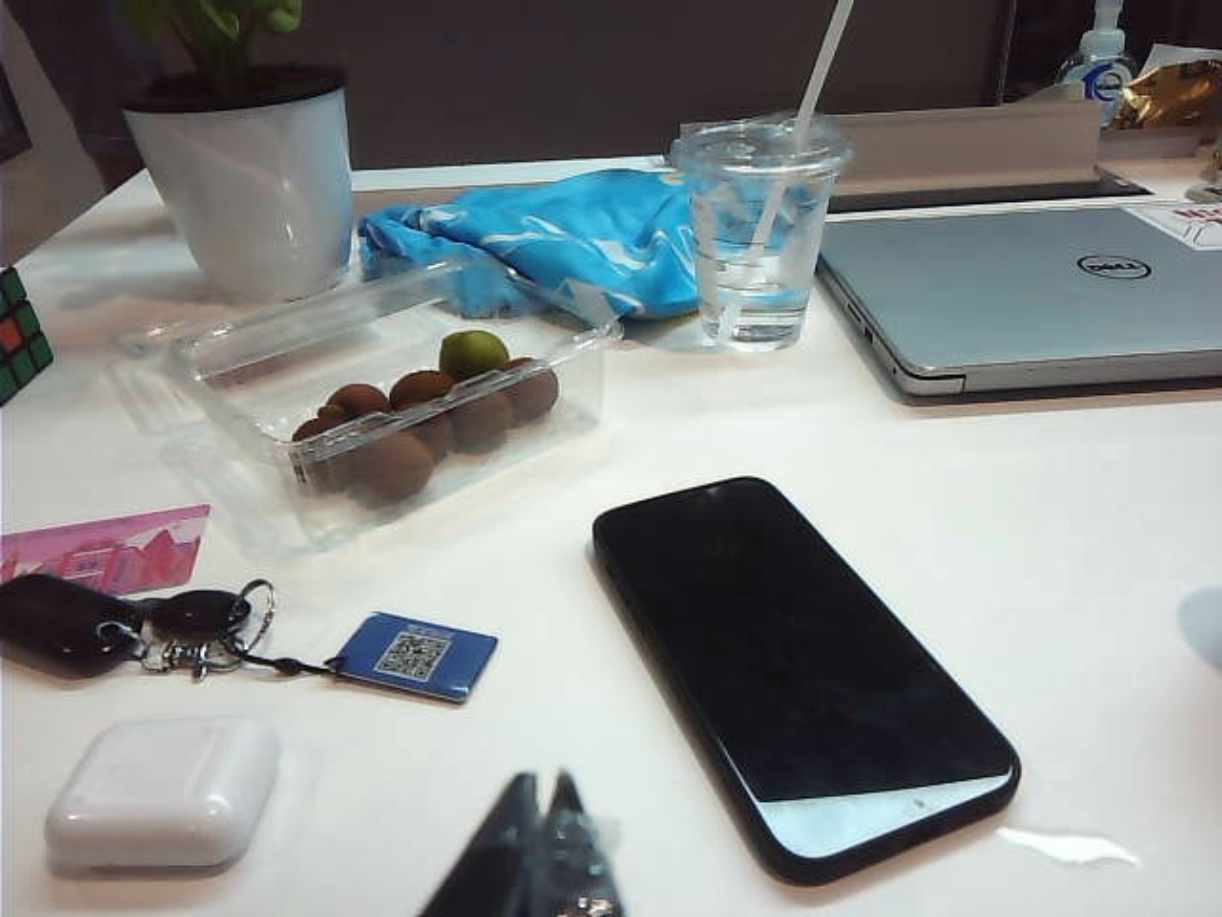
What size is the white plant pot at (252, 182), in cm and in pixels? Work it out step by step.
Real size ≈ 13.2 cm
Opposite edges: (233, 76), (248, 297)
Size in the image = √((248 - 233)² + (297 - 76)²) = 222 px
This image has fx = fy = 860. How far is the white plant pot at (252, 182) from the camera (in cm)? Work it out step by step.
Distance = focal length · real size / size in the image = 860 · 13.2 / 222 = 51.1 cm
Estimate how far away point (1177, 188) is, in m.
0.722
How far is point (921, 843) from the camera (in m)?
0.239
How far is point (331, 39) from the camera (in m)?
0.728
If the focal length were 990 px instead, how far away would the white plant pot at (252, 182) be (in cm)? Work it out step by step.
Distance = focal length · real size / size in the image = 990 · 13.2 / 222 = 58.9 cm
